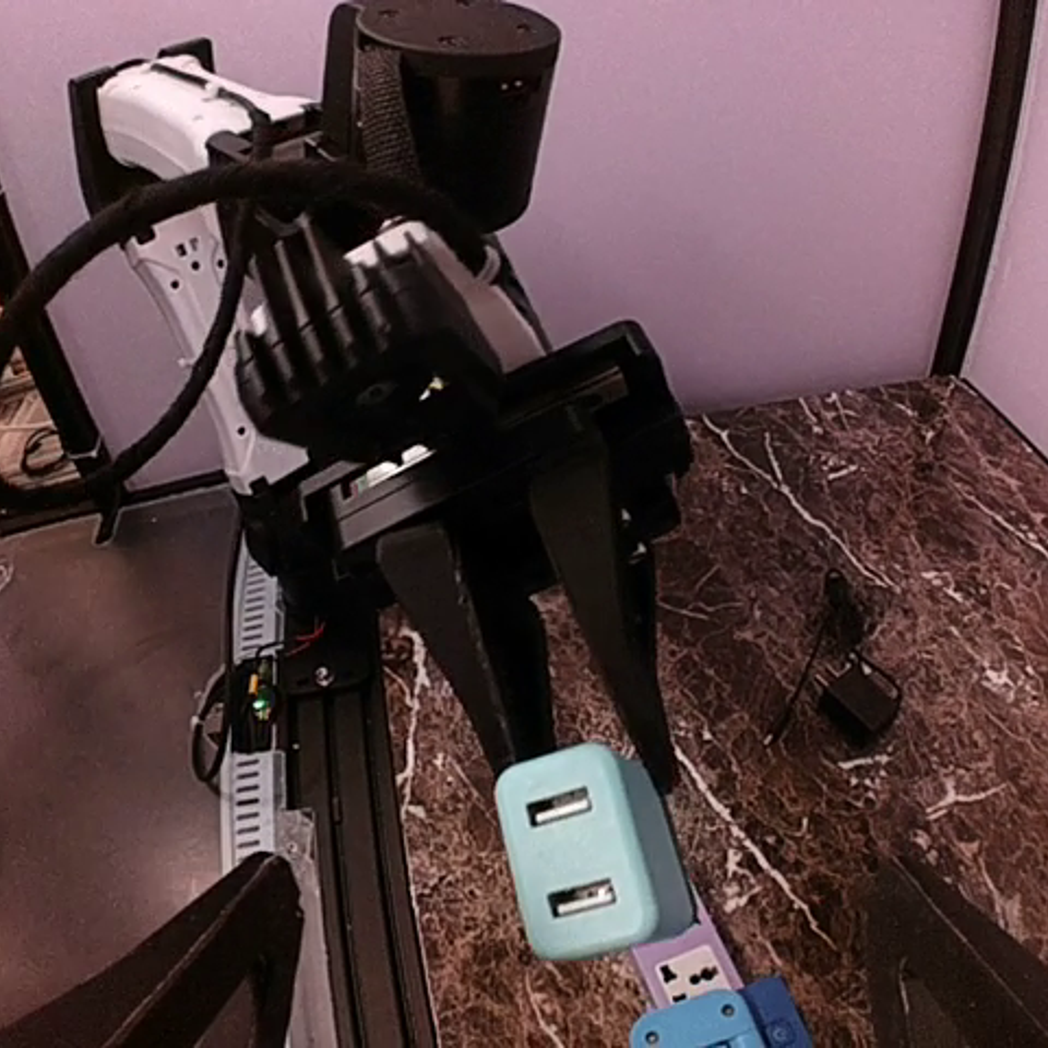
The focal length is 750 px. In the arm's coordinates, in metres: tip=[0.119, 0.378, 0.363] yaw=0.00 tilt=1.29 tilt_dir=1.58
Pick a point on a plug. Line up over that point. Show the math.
Plug: at (590, 841)
Going straight down, the gripper lands at: (589, 969)
Error right in the picture ~ 0.000 m
Error up in the picture ~ 0.023 m
Picture right, in the arm's axes = (cos(yaw), sin(yaw)) = (cos(0.00), sin(0.00)) = (1.000, 0.000)
Picture up, in the arm's axes = (-sin(yaw), cos(yaw)) = (0.000, 1.000)
Move = error right * picture right + error up * picture up = 0.000 * (1.000, 0.000) + 0.023 * (0.000, 1.000) = (0.000, 0.023) m
Goal = tip + move = (0.119, 0.378) + (0.000, 0.023) = (0.119, 0.401) m
Distance to move = sqrt(0.000**2 + 0.023**2) = 0.023 m
Lined up before moving (within 0.02 m)? 0.023 >= 0.02, so no
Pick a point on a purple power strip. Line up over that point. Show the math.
Purple power strip: at (697, 961)
Going straight down, the gripper lands at: (589, 969)
Error right in the picture ~ 0.055 m
Error up in the picture ~ 0.077 m
Picture right, in the arm's axes = (cos(yaw), sin(yaw)) = (cos(0.00), sin(0.00)) = (1.000, 0.000)
Picture up, in the arm's axes = (-sin(yaw), cos(yaw)) = (0.000, 1.000)
Move = error right * picture right + error up * picture up = 0.055 * (1.000, 0.000) + 0.077 * (0.000, 1.000) = (0.055, 0.077) m
Goal = tip + move = (0.119, 0.378) + (0.055, 0.077) = (0.174, 0.455) m
Distance to move = sqrt(0.055**2 + 0.077**2) = 0.095 m
Lined up before moving (within 0.02 m)? 0.095 >= 0.02, so no
